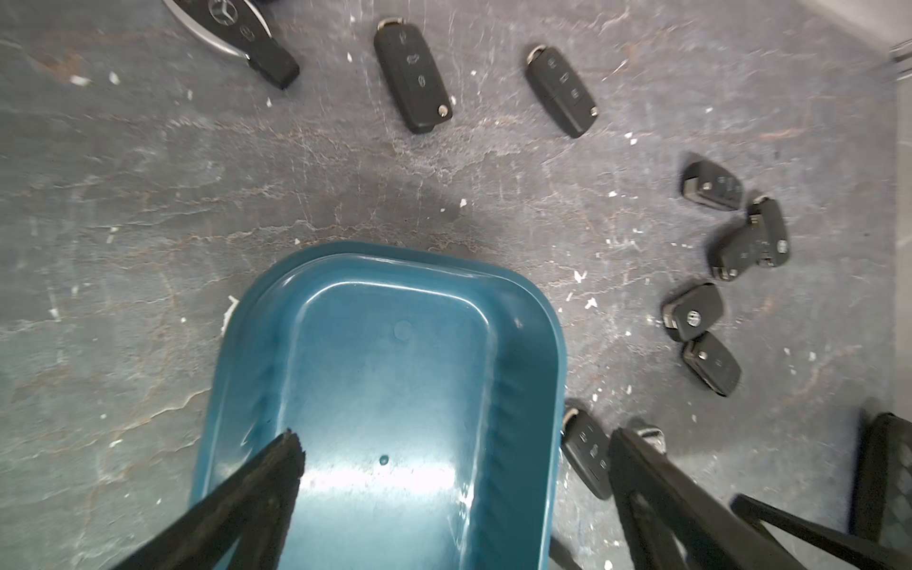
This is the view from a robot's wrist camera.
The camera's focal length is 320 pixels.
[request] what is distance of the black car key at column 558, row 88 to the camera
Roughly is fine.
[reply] 24 cm
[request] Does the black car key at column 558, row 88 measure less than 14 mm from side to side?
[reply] no
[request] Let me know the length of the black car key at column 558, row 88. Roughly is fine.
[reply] 7 cm
